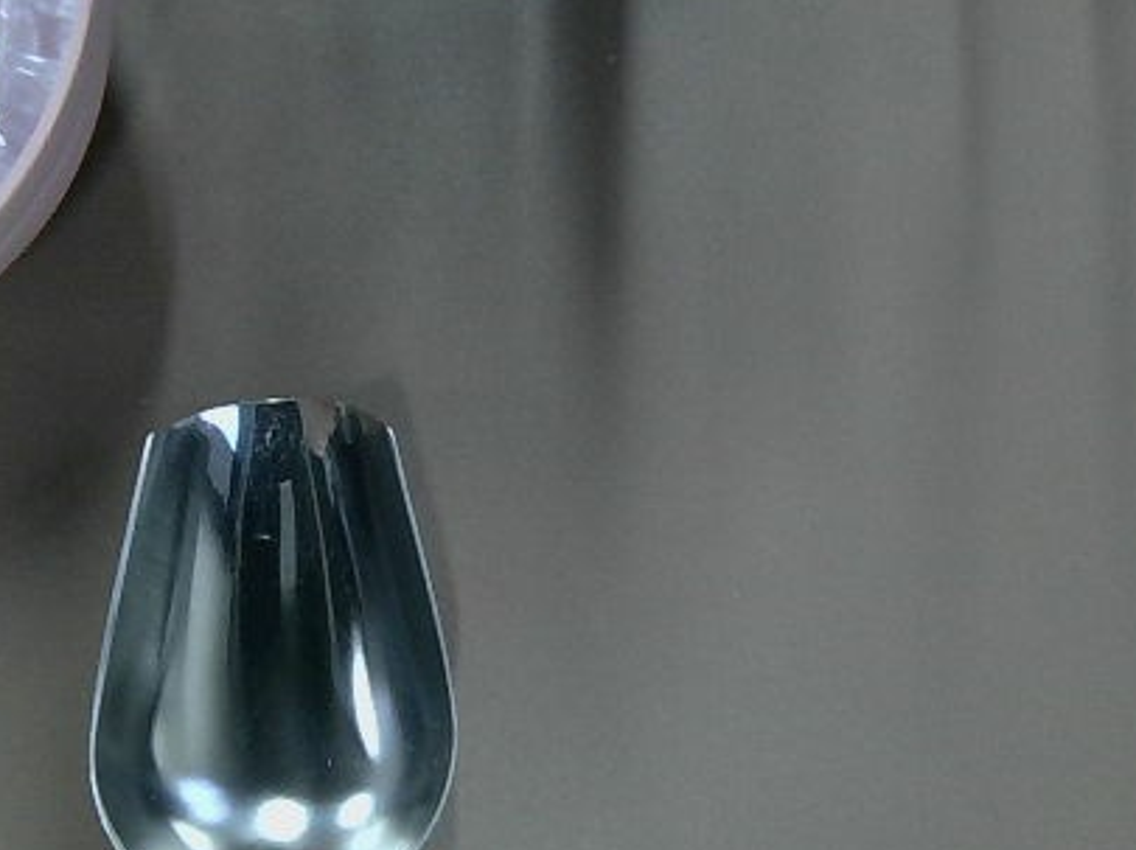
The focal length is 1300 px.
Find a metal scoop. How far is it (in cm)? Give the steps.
Location: (270, 722)
Endpoints: (99, 812), (441, 812)
Apparent size = 441 - 99 = 342 px
True size ≈ 9.2 cm
Depth = focal length · true size / apparent size = 1300 · 9.2 / 342 = 35.0 cm
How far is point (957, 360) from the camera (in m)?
0.394
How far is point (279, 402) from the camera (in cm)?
38.3
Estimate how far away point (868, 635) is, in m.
0.393
